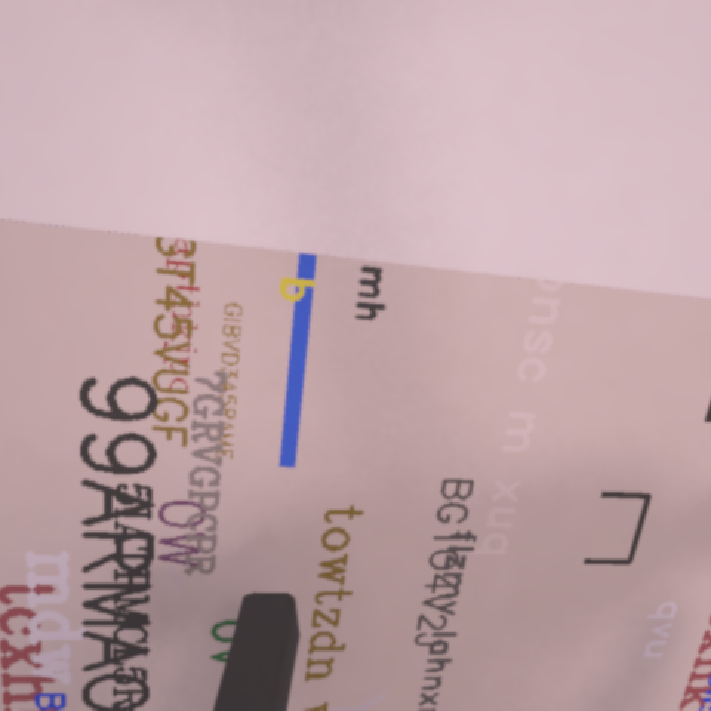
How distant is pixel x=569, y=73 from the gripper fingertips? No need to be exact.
0.09 metres.
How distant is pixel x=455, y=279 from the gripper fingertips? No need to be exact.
0.06 metres.
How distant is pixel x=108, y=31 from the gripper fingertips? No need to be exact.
0.12 metres.
